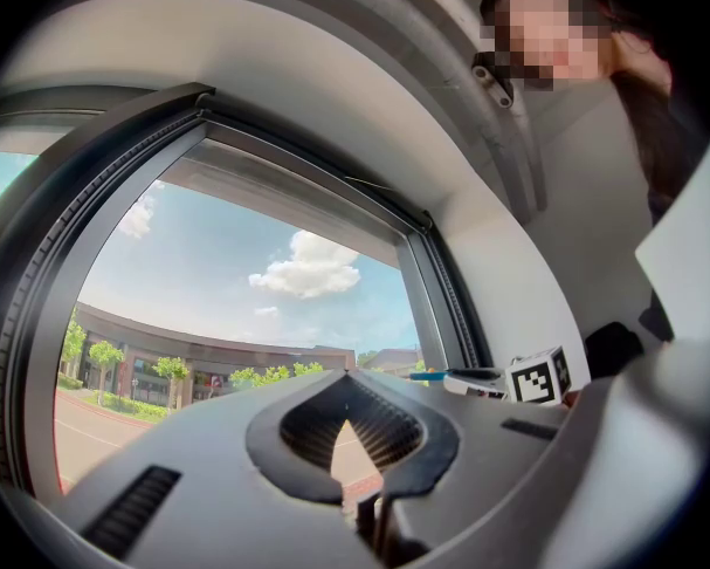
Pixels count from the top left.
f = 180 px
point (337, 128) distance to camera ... 40.5 cm
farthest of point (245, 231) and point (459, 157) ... point (459, 157)
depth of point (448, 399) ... 6.7 cm
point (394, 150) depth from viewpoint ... 47.9 cm
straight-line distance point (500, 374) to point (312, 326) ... 40.8 cm
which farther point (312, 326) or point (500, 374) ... point (312, 326)
